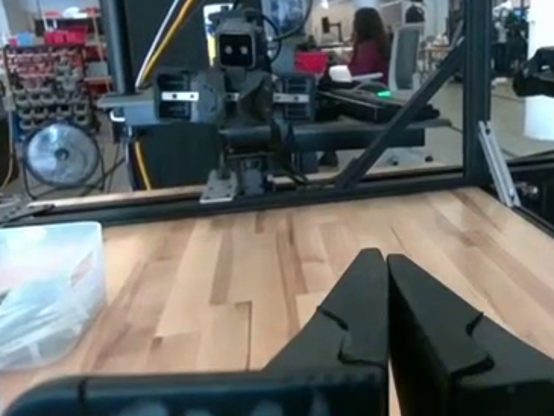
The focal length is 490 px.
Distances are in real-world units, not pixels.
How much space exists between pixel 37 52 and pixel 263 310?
127.66 inches

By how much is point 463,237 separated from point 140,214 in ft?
1.232

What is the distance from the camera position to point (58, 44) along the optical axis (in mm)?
3180

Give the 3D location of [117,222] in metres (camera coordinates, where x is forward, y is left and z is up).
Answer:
(0.614, 0.185, -0.016)

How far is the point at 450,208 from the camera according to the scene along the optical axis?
52.1 cm

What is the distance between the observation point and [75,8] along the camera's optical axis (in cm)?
380.4

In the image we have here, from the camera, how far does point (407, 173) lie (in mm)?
633

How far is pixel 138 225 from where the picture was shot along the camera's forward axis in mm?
595

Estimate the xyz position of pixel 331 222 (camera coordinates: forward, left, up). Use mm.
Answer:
(531, -60, -15)

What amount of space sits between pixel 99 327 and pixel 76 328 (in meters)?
0.018

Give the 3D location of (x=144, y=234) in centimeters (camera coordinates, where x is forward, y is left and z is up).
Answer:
(57.0, 14.3, -2.9)

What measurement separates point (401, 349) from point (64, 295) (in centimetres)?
42.4

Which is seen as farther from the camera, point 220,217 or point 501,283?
point 220,217

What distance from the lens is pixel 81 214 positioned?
0.648 meters

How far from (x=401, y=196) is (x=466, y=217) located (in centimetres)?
9.5

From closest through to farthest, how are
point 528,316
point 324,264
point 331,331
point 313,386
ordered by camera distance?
point 313,386, point 331,331, point 528,316, point 324,264

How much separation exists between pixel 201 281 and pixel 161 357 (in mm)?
98

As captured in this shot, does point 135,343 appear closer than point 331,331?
No

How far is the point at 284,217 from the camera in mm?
562

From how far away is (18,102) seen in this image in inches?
125.95

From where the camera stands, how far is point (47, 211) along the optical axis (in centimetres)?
68.6

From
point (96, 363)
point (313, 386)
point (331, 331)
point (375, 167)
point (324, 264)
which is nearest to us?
point (313, 386)

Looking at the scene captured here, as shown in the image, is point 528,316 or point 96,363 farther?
point 96,363
